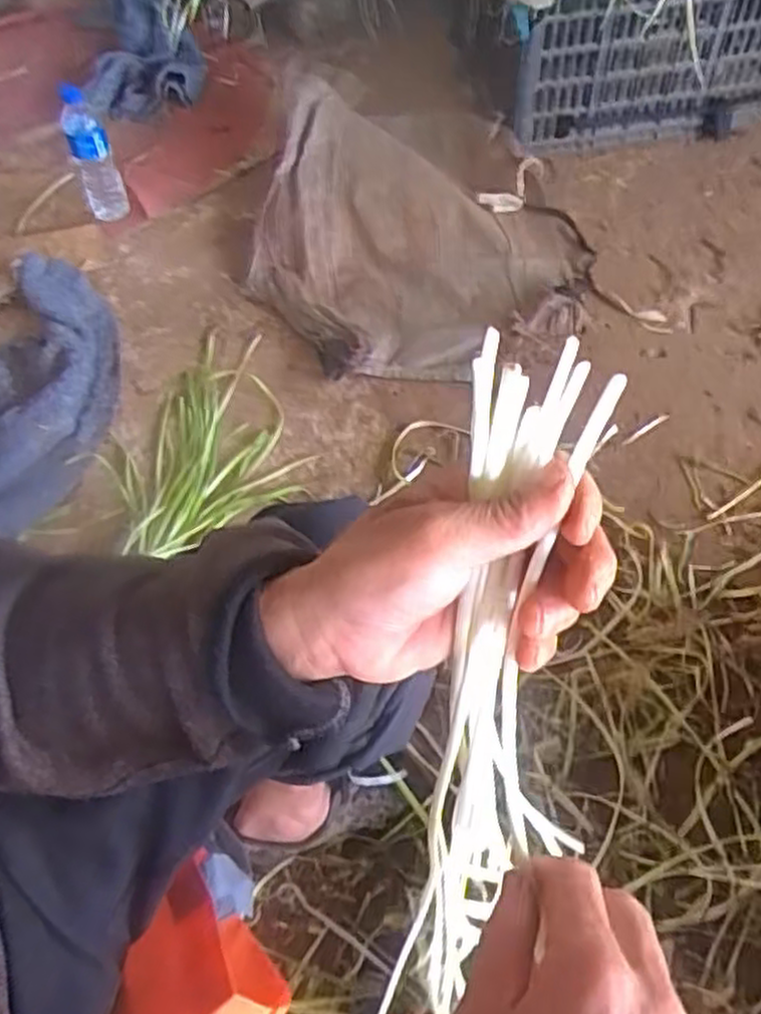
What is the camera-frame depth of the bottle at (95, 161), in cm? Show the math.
Opposite edges: (68, 83), (114, 222)
True size across the view ≈ 23.4 cm
Apparent size = sqrt((114 - 68)^2 + (222 - 83)^2) = 146 px
Focal length ≈ 760 px
Distance from the camera = focal length * true size / apparent size = 760 * 23.4 / 146 = 121.8 cm
